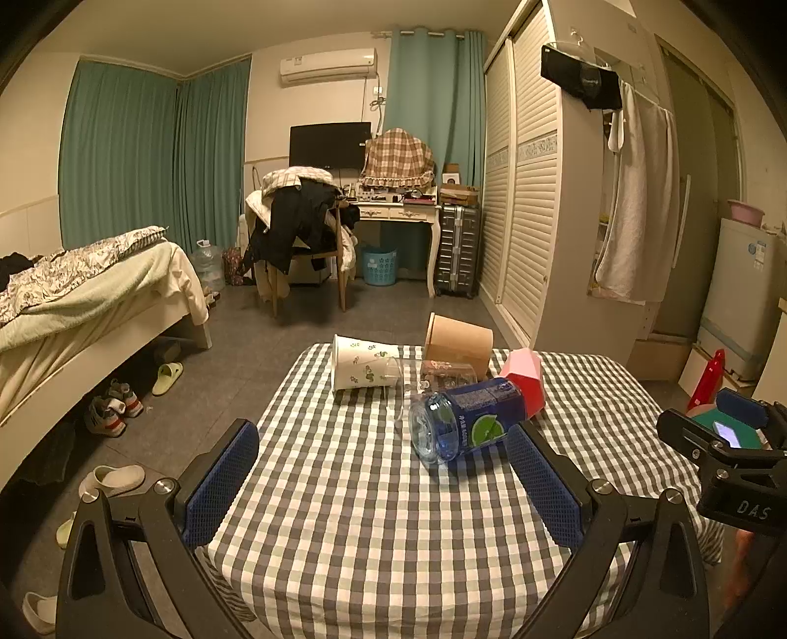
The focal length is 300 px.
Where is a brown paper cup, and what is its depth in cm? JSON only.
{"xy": [452, 340], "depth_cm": 37.8}
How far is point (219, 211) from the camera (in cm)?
268.6
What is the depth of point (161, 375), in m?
1.156
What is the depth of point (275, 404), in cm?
35.8
